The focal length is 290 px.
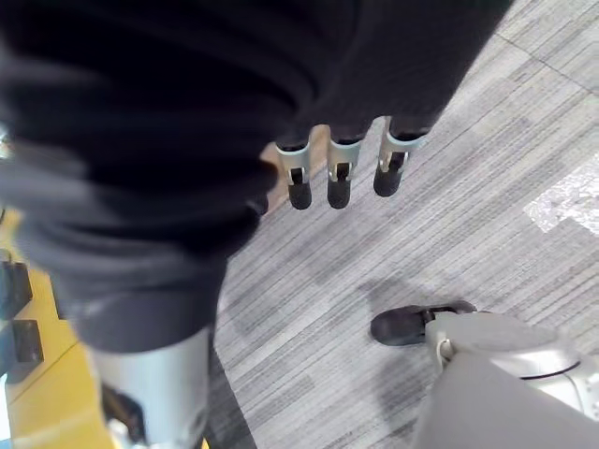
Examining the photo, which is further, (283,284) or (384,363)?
(283,284)

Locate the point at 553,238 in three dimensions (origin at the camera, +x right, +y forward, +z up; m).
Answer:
(0.434, 0.479, 0.000)

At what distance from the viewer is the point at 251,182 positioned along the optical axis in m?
0.065

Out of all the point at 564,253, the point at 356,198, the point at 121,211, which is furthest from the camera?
the point at 356,198

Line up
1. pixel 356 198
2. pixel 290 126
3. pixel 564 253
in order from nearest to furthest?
pixel 290 126, pixel 564 253, pixel 356 198

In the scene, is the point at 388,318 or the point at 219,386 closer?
the point at 388,318

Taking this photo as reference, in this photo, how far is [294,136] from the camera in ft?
0.422

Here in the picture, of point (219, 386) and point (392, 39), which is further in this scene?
point (219, 386)

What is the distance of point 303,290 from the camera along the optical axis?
2.092 feet

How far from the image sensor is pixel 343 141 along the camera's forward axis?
158mm

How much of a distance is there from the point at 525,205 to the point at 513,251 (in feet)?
0.265

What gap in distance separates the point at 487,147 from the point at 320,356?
50.5 cm

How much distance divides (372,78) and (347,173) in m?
0.111

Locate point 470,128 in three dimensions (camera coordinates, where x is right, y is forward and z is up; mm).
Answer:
(347, 557, 207)

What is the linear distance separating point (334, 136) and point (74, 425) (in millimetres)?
704

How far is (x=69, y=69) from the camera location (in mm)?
40

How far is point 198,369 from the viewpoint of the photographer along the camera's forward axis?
73 millimetres

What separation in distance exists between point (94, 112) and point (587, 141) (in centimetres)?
69.5

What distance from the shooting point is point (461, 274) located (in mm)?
523

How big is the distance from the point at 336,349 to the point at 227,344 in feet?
0.846

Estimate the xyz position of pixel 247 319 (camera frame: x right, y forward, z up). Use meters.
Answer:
(-0.087, 0.681, -0.185)

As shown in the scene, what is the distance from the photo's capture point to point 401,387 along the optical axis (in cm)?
53.3

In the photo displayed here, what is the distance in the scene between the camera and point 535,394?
0.607 feet
